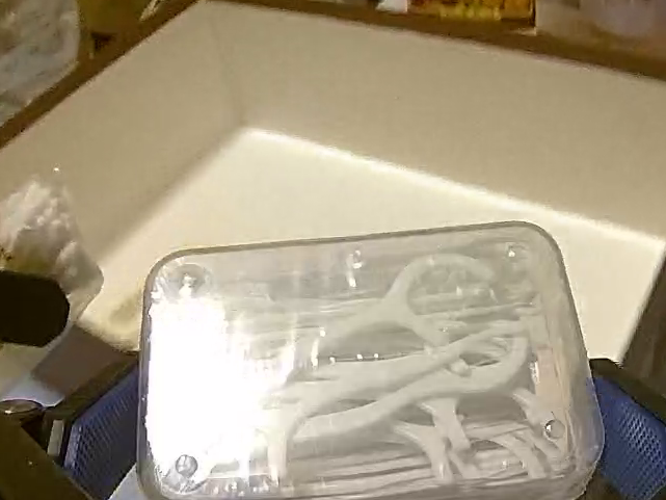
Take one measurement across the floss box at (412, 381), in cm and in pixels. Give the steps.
True span ≈ 7.3 cm
Endpoints: (137, 406), (589, 366)
Apparent span = √((589 - 137)² + (406 - 366)²) = 454 px
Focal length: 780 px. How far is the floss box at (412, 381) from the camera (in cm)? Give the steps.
Depth = focal length × true span / apparent span = 780 × 7.3 / 454 = 12.5 cm
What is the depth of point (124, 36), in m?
0.456
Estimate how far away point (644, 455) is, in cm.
10.2
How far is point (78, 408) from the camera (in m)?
0.105
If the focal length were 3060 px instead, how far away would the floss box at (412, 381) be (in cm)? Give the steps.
Depth = focal length × true span / apparent span = 3060 × 7.3 / 454 = 49.2 cm
